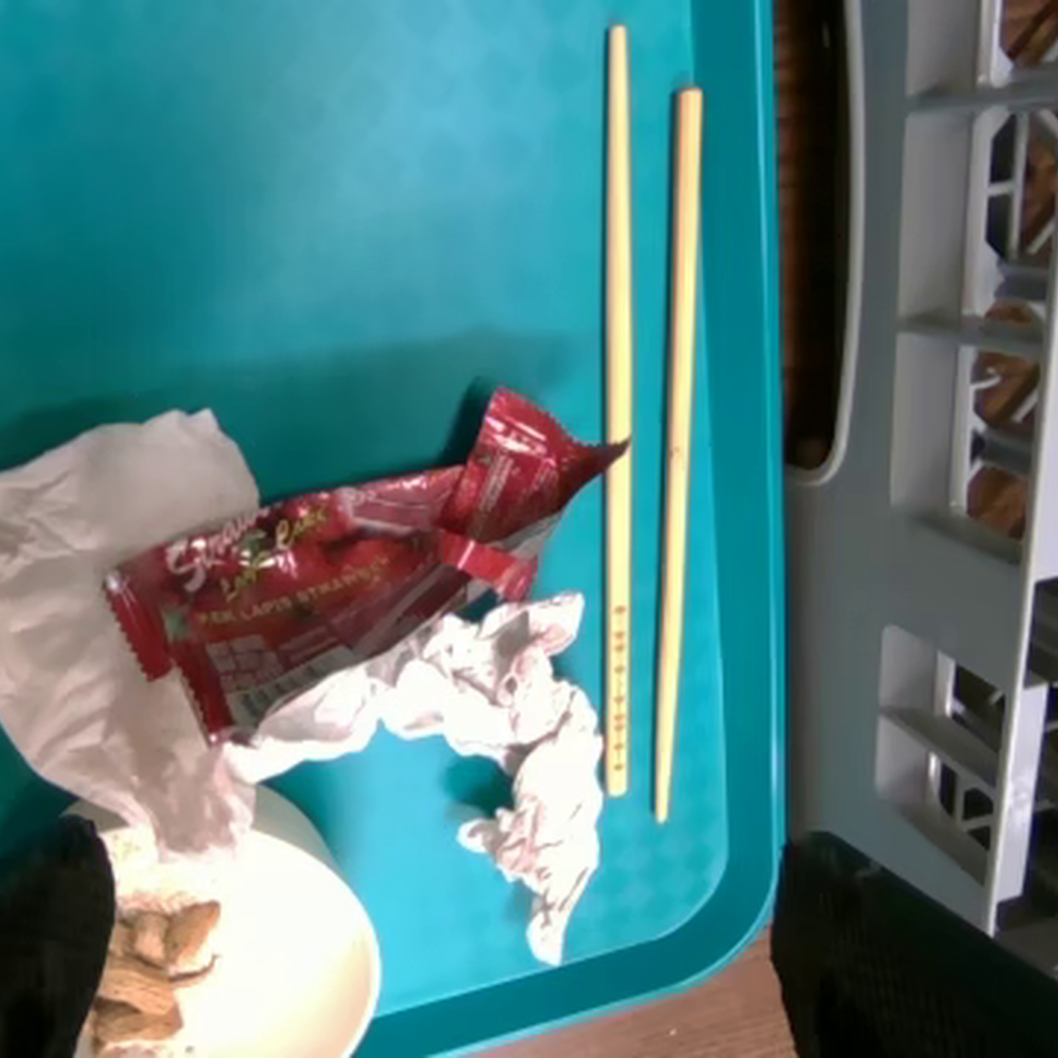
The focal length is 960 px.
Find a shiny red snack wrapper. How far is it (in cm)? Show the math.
Position in the image: (271, 601)
Opposite edges: (142, 669), (590, 447)
Span in the image = √((590 - 142)² + (669 - 447)²) = 500 px
Physical span ≈ 13.0 cm
Depth = focal length · physical span / span in the image = 960 · 13.0 / 500 = 25.0 cm
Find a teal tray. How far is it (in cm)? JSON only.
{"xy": [16, 221], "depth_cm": 24.0}
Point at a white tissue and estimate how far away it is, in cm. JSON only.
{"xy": [154, 480], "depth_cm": 25.6}
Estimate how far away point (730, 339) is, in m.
0.283
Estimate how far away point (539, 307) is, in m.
0.273
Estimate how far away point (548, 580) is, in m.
0.302
